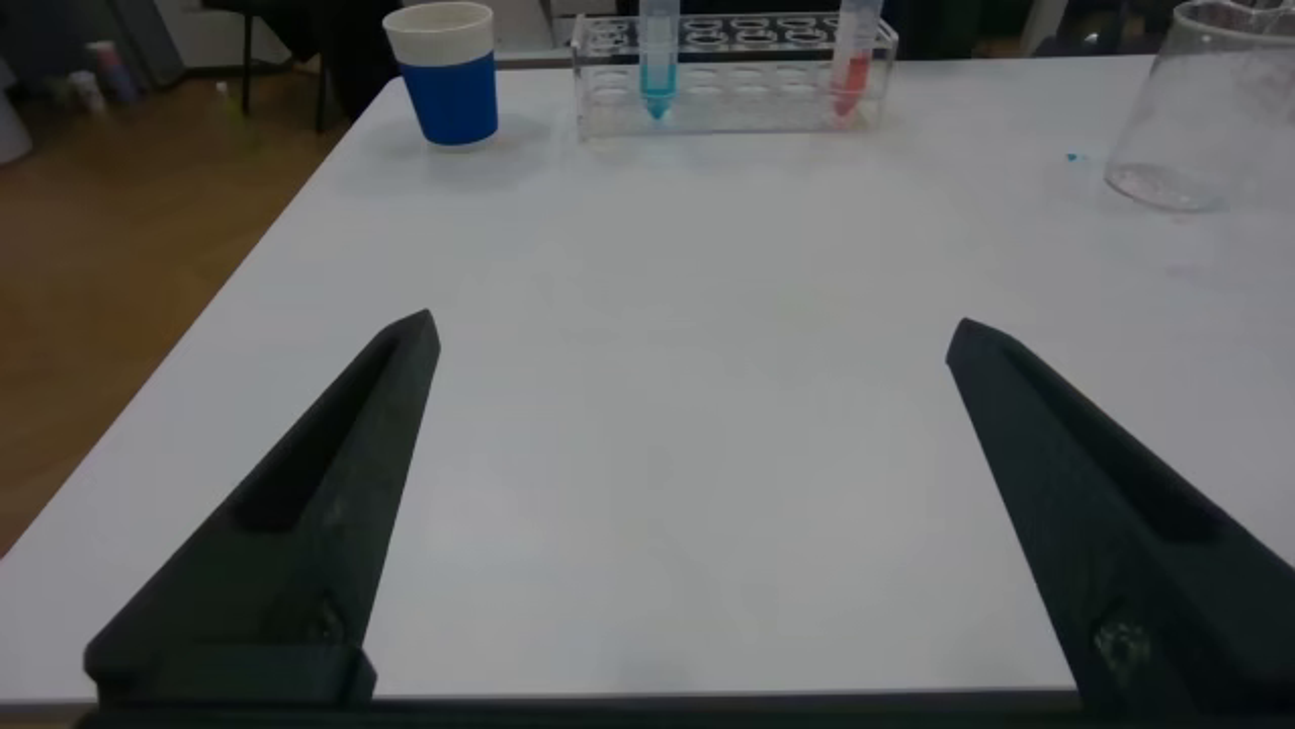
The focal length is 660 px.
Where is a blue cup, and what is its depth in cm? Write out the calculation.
Pixel: (456, 57)
Edge pixels: (404, 77), (495, 72)
Apparent size = √((495 − 404)² + (77 − 72)²) = 91 px
Physical size ≈ 6.3 cm
Depth = focal length × physical size ÷ apparent size = 660 × 6.3 ÷ 91 = 45.7 cm
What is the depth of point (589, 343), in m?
0.337
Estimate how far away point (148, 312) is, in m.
1.543
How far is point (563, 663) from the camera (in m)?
0.220
